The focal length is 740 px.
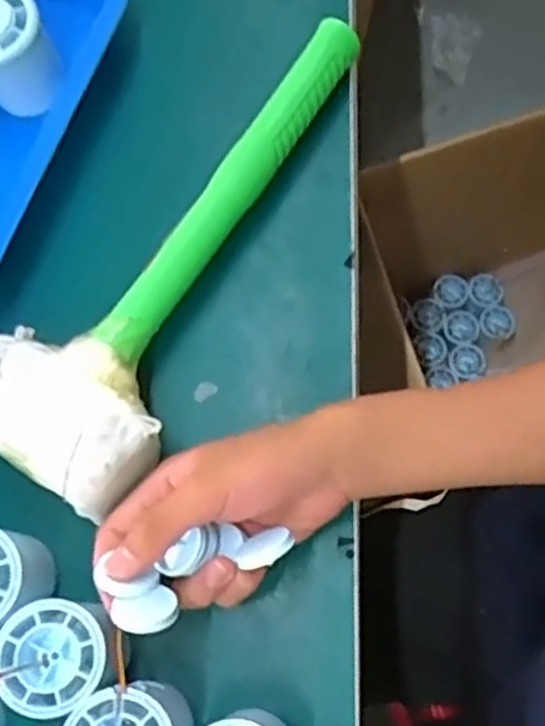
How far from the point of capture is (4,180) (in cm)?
51.2

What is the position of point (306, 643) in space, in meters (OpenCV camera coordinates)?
(0.019, 0.158, 0.402)

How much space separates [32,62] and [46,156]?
58 millimetres

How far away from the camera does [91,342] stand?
42.3cm

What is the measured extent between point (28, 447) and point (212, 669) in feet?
0.51

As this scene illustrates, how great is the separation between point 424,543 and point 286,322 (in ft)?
0.81

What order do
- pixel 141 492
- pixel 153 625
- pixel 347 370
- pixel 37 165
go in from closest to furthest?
pixel 153 625, pixel 141 492, pixel 347 370, pixel 37 165

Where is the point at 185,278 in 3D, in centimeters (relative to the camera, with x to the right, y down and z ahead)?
(-5.0, -4.8, 44.7)

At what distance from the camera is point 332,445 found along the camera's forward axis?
375 millimetres

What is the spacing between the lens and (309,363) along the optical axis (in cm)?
44.9

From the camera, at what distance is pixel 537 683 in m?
0.38

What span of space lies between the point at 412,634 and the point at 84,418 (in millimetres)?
339

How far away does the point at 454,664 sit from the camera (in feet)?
1.87

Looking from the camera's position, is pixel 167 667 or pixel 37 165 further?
pixel 37 165

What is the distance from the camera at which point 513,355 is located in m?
1.16

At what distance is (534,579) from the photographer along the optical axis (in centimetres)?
46.3

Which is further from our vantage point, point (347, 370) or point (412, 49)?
point (412, 49)

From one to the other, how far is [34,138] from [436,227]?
0.63m

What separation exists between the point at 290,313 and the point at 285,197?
0.09 meters

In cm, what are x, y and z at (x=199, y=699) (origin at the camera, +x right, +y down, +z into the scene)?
(-4.0, 18.6, 39.8)

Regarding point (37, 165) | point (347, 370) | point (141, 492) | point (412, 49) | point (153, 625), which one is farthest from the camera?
point (412, 49)

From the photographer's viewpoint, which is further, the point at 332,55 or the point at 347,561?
the point at 332,55

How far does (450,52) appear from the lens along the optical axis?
52.02 inches
